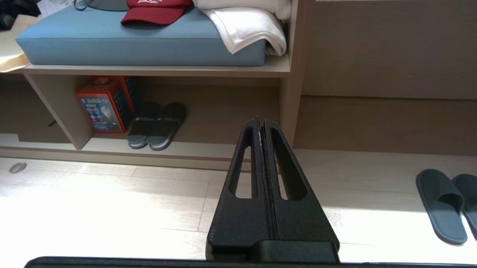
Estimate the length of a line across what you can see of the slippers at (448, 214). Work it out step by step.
Real size: about 26.2 cm
Edges: (430, 169), (461, 244)
Apparent size = sqrt((461 - 430)^2 + (244 - 169)^2) = 81 px
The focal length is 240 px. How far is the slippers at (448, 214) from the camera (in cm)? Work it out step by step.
Depth = focal length * real size / apparent size = 240 * 26.2 / 81 = 77.6 cm
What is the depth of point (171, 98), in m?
1.204
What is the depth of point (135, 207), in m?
0.852
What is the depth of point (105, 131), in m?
1.015
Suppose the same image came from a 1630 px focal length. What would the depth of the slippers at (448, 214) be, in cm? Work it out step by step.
Depth = focal length * real size / apparent size = 1630 * 26.2 / 81 = 527.2 cm
